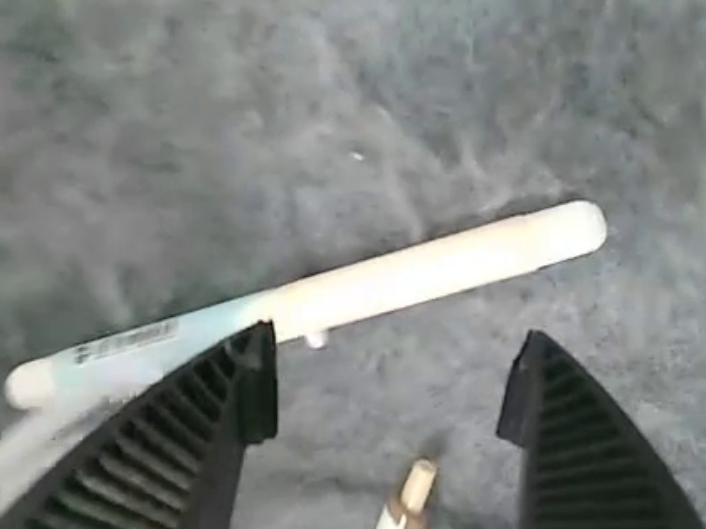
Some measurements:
Query: Is pixel [190, 19] more than 23 centimetres from where the picture was taken?
Result: No
Query: How far into the scene is pixel [405, 190], counting from the camera?
Result: Around 16.7 centimetres
Query: 10 centimetres — is pixel [271, 120] closer than that to the camera?
Result: No
Query: What's the depth of pixel [44, 199] in this frame?
Result: Around 18.1 centimetres
